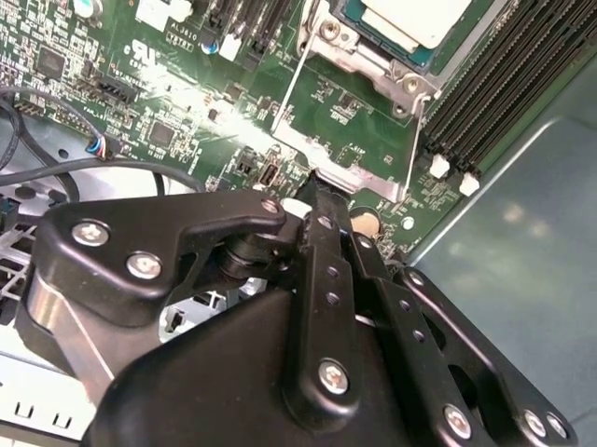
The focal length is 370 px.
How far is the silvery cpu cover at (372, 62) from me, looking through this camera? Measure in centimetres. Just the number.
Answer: 16.8
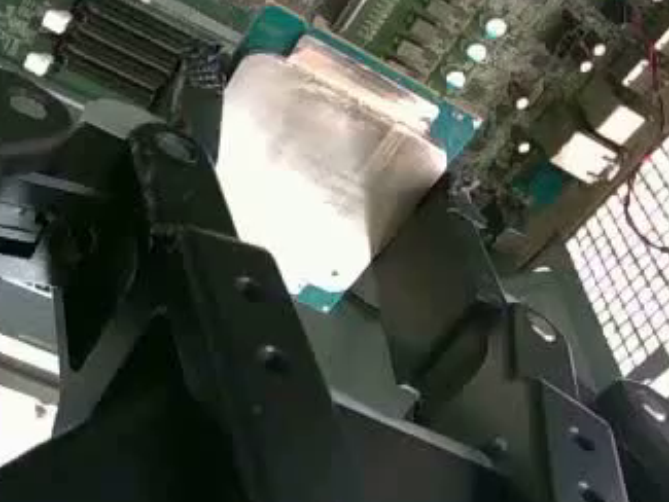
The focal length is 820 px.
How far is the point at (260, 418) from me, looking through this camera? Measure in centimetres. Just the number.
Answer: 7.1
